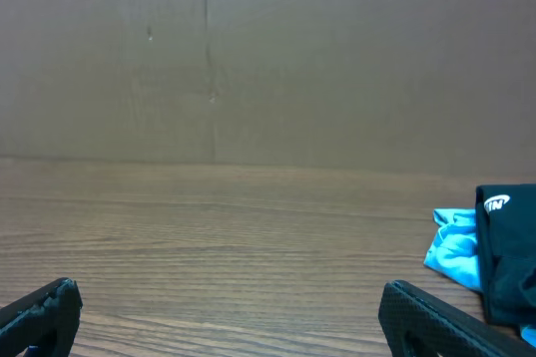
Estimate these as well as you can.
the white logo L/R = Right.
depth of the white logo = 35.2 cm.
